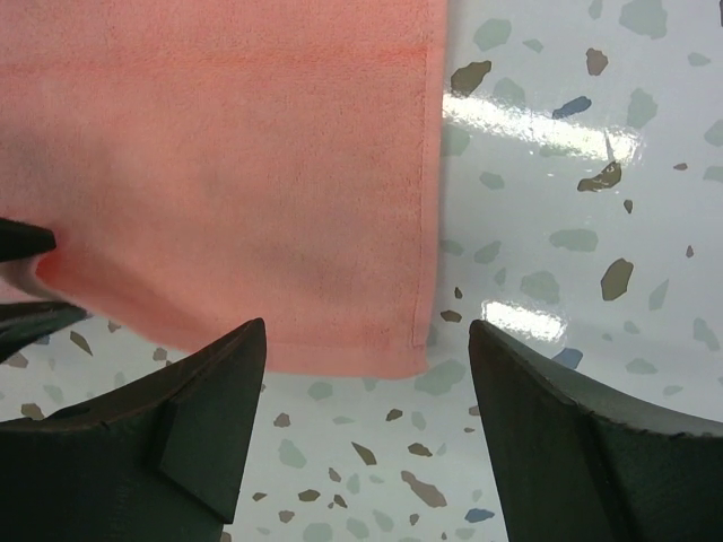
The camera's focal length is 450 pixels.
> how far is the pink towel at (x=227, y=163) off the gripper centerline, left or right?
left by 7.0 centimeters
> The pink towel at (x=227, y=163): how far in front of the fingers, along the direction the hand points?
10.4 centimeters
